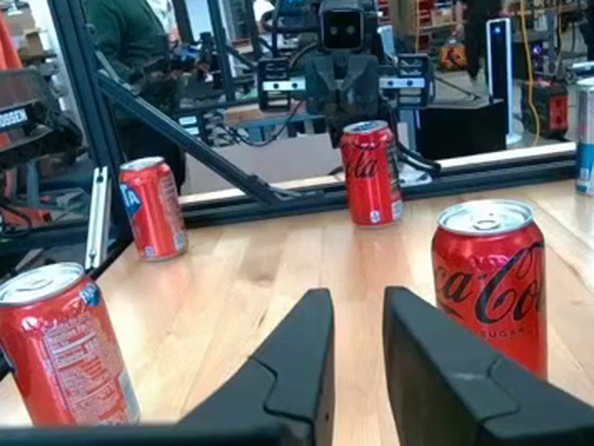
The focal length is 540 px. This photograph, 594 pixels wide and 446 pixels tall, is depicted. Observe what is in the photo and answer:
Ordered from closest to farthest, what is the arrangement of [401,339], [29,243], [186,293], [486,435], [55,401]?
[486,435], [401,339], [55,401], [186,293], [29,243]

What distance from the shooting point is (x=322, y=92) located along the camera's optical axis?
56.0 centimetres

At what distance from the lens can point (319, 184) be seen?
82.2cm

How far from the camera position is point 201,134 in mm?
2190

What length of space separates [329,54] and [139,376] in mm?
362

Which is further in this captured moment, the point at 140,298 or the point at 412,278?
the point at 140,298

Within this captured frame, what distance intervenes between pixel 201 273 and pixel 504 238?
0.439m

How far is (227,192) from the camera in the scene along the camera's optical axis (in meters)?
0.848

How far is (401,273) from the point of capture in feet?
1.798

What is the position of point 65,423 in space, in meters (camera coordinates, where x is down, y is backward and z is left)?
(0.124, -0.336, 0.143)

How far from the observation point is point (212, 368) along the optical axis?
439 mm

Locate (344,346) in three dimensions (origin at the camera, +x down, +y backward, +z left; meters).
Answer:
(0.099, -0.438, -0.038)

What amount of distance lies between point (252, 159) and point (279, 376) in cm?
203.3

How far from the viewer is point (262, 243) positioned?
69.1 cm

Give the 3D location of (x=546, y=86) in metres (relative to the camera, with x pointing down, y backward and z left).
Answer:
(-1.096, -4.364, -1.998)

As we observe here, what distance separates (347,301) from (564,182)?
393 millimetres

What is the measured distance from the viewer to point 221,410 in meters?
0.063

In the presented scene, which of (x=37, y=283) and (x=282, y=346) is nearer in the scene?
(x=282, y=346)

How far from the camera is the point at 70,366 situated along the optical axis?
328 millimetres

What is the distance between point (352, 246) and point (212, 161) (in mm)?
250

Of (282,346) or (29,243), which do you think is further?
(29,243)

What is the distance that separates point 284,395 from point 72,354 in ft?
0.981

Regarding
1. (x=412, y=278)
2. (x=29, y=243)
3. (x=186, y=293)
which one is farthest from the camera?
(x=29, y=243)
